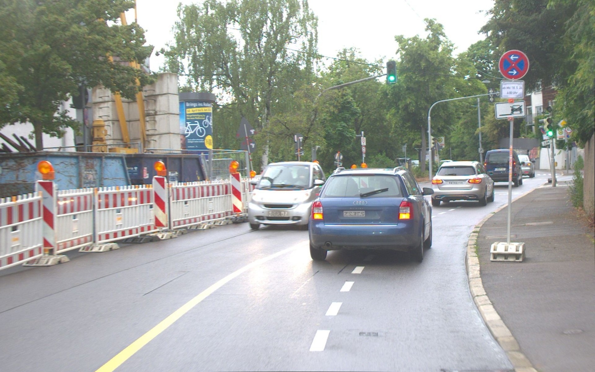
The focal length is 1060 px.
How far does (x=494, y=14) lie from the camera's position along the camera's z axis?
2471 cm

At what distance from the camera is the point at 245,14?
56719mm

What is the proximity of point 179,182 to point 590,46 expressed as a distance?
1013cm

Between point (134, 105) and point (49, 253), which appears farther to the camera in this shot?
point (134, 105)

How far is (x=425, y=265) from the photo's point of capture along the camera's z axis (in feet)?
51.4

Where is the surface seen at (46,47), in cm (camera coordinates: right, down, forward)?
(-560, -302, 2394)

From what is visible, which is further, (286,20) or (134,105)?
(286,20)

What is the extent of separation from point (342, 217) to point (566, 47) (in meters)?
10.3

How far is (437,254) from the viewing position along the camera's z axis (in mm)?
17473

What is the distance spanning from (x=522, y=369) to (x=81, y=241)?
10.7m

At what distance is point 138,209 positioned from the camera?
20136mm

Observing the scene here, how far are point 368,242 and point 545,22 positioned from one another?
1032 cm

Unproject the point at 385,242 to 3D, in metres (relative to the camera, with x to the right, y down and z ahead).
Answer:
(1.27, 0.85, 14.98)

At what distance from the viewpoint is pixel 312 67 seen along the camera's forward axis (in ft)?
187

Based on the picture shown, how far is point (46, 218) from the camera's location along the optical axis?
1582cm

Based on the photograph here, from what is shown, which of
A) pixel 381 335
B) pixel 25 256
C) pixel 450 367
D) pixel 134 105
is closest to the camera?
pixel 450 367

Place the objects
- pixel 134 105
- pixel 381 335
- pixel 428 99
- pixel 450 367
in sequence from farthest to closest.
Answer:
pixel 428 99
pixel 134 105
pixel 381 335
pixel 450 367

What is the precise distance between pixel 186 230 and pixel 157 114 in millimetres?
10009

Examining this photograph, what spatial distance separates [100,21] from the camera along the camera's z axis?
89.3 ft

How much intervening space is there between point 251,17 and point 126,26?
1194 inches

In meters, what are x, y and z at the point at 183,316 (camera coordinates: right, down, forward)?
(-1.12, 1.33, 10.62)

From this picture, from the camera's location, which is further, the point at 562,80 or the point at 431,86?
the point at 431,86

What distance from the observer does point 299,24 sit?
184ft
